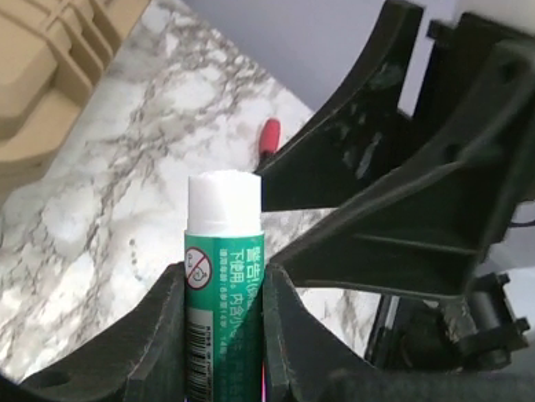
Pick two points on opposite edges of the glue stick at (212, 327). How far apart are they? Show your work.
Physical size ≈ 1.4 cm
Edge pixels: (186, 327), (260, 327)
Size in pixels = 260 − 186 = 74 px
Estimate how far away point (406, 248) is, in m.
0.206
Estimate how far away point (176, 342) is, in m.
0.091
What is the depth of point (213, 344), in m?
0.121
